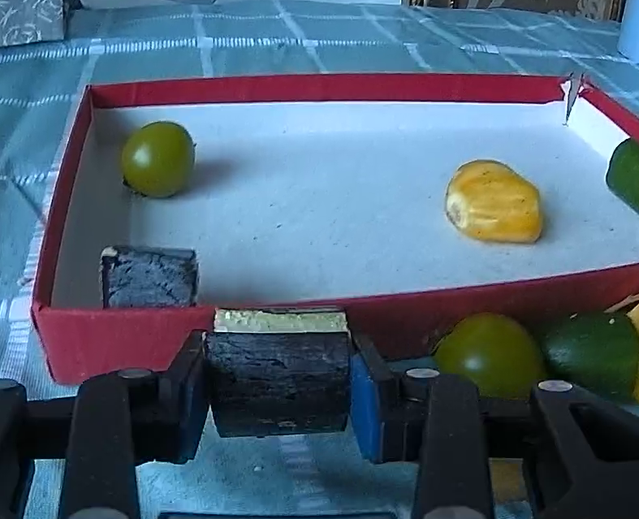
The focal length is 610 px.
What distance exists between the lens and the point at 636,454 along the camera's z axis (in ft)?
0.26

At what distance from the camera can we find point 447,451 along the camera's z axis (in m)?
0.08

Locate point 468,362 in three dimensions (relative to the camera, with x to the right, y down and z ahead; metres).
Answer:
(0.044, 0.031, 0.176)

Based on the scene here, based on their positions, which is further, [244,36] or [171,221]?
[244,36]

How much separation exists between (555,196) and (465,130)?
79 mm

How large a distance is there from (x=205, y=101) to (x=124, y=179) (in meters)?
0.08

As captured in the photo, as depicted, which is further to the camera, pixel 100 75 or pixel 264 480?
pixel 100 75

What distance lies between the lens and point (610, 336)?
0.19 m

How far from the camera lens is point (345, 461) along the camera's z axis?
174 millimetres

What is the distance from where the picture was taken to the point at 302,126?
0.34 m

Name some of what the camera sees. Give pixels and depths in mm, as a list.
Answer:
- dark chunk [277,382]: 133 mm

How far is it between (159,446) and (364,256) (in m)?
0.17

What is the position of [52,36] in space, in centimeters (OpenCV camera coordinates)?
(-22.3, -18.3, 44.8)

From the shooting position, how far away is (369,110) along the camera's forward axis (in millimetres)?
353

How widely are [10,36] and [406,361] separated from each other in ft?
1.40

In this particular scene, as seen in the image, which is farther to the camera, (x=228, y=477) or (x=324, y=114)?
(x=324, y=114)

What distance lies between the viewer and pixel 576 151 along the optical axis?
0.36 metres

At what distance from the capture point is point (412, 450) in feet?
0.33
